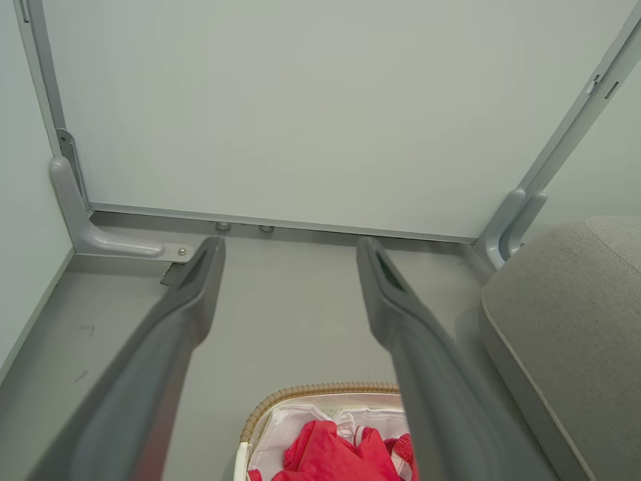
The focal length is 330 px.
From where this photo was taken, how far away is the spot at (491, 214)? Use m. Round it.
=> I'd say 0.86 m.
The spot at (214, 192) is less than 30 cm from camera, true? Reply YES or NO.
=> NO
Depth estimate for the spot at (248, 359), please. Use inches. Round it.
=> It's about 22 in away.
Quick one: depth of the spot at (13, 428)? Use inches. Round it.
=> It's roughly 15 in from the lens.
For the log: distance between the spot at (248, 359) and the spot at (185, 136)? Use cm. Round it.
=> About 42 cm, straight-line.
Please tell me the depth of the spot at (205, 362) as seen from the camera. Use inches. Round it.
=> Roughly 21 in.
